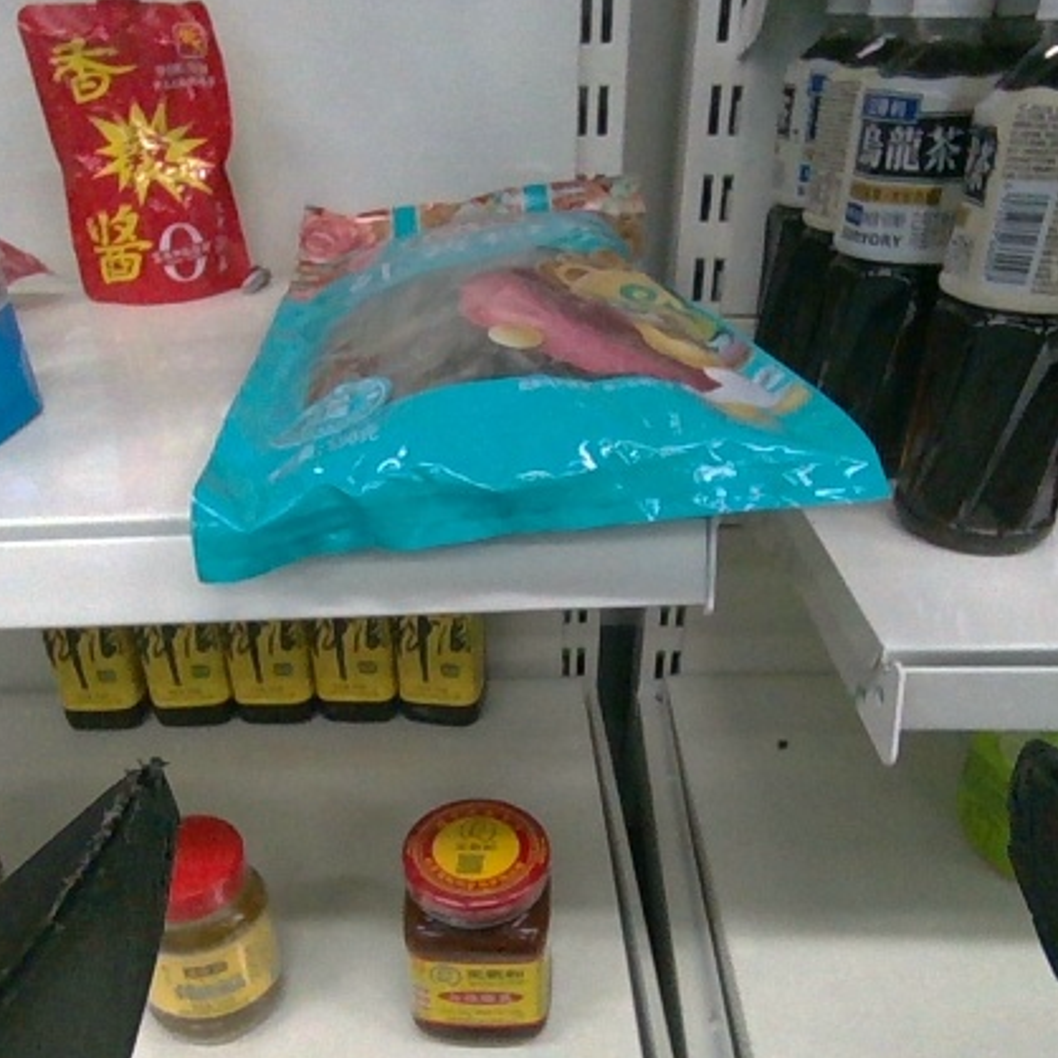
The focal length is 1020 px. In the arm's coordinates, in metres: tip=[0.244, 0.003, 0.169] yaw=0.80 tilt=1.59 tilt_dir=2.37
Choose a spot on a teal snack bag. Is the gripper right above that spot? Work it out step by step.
Teal snack bag: pixel (522, 380)
Where the gripper would land: below the image
Error right in the image ≈ 0.001 m
Error up in the image ≈ 0.233 m
Image right, in the arm's axes = (cos(yaw), sin(yaw)) = (cos(0.80), sin(0.80)) = (0.697, 0.717)
Image up, in the arm's axes = (-sin(yaw), cos(yaw)) = (-0.717, 0.697)
Move = error right × image right + error up × image up = 0.001 × (0.697, 0.717) + 0.233 × (-0.717, 0.697) = (-0.166, 0.163) m
Target = tip + move = (0.244, 0.003) + (-0.166, 0.163) = (0.078, 0.166) m
Length of the move = √((-0.166)² + 0.163²) = 0.233 m
Lined up (within 0.02 m)? 0.233 ≥ 0.02, so no
